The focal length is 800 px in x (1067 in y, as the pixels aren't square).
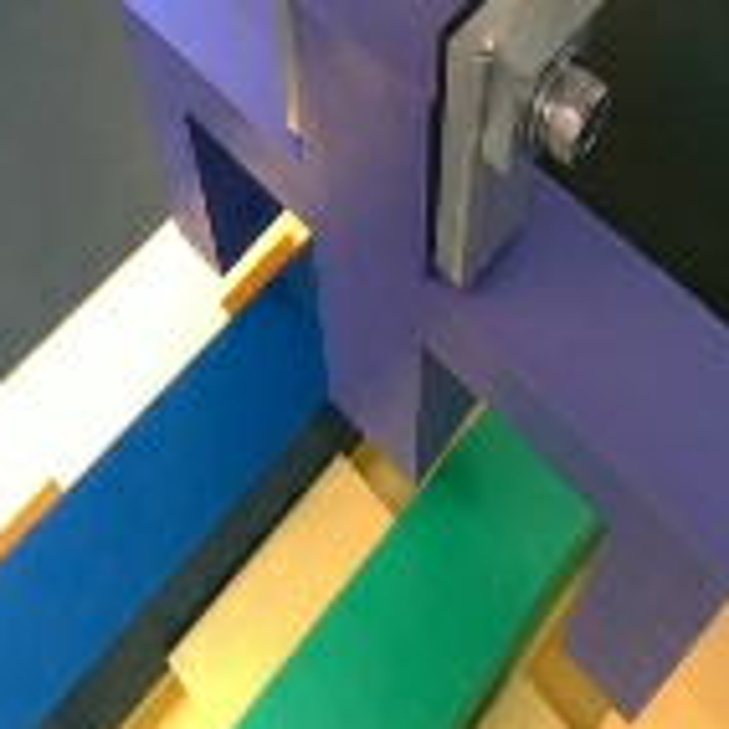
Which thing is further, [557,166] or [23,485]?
[557,166]

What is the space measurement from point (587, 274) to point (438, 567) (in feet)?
0.269

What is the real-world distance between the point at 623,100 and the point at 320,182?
183mm

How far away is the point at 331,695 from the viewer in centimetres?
19.9

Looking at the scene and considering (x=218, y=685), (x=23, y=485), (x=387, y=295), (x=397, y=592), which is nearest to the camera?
(x=387, y=295)

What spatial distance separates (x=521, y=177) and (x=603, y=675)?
9.1cm

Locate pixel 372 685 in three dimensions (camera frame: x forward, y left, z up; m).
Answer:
(0.199, -0.002, -0.059)

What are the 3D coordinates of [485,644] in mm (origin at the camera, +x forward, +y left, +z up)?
(201, -30, -52)

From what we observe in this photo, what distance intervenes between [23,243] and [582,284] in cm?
29.4

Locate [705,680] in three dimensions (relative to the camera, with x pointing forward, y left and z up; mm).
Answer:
(221, -93, -65)

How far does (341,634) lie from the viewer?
20.4cm

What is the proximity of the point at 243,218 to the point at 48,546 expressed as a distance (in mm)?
88

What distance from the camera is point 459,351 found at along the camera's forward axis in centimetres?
15.4

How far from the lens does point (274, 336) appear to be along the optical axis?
0.241 m

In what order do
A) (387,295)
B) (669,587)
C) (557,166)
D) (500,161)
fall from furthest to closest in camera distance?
(557,166), (387,295), (669,587), (500,161)

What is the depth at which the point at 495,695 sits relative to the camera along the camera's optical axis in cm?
22.0

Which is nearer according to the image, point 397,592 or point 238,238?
point 397,592

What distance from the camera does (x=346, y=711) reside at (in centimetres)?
19.7

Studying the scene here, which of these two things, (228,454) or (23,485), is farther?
(23,485)

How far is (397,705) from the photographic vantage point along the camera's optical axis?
197 millimetres

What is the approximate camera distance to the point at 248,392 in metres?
0.234

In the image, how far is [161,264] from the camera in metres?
0.289

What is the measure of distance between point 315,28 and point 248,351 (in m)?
0.115
